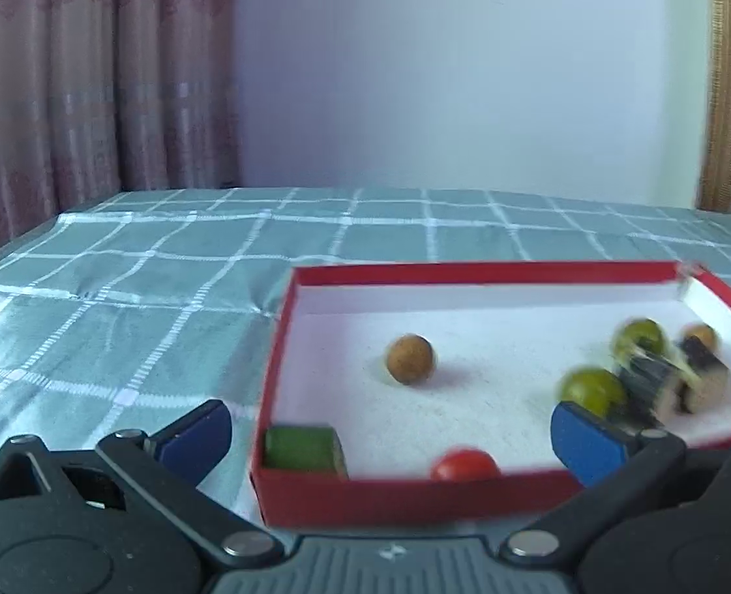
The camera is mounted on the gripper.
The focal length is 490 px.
Compute the depth of the spot at pixel <34, 128> in camera coordinates. (Unit: cm) Leave out the unit.

70.7

Tell me how far it is between the spot at pixel <310, 372> and the spot at pixel <253, 482>. (Unit: cm) Leave out the unit.

11.1

how far is it the spot at pixel <181, 362> to the spot at pixel <473, 191>
(Unit: cm) Leave out the unit.

50.2

How much distance lies between the spot at pixel <34, 128> and the spot at pixel <485, 345>, point to point in cm? Leave out the unit.

87.2

Which object has the greater depth, the spot at pixel <181, 362> or the spot at pixel <253, 482>?

spot at pixel <181, 362>

What's the depth to the spot at pixel <473, 191> in cm? Leave out the unit.

66.3

Estimate depth: the spot at pixel <310, 372>. (Unit: cm) Leave out the unit.

27.0

Please report the distance between the lens and the spot at pixel <485, 345>. (Unit: cm) Leave out the unit.

29.4

